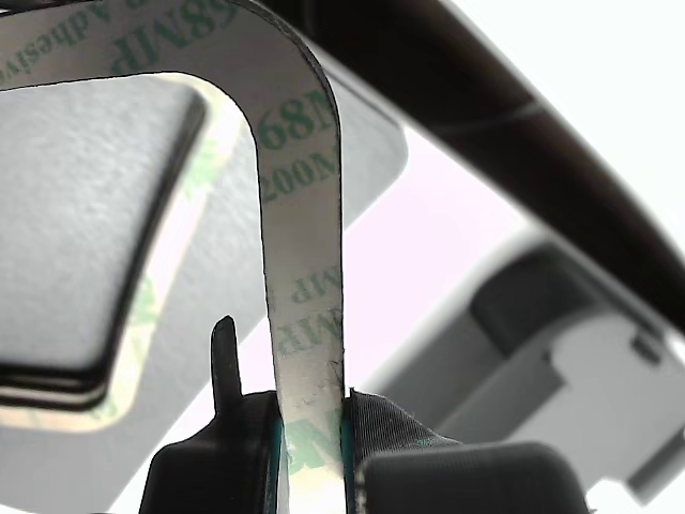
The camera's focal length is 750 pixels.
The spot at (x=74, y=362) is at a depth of 27.0 centimeters.
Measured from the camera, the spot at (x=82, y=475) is 30.3 centimeters away.
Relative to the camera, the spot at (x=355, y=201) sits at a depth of 27.5 centimeters.
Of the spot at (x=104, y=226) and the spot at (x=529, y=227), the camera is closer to the spot at (x=104, y=226).
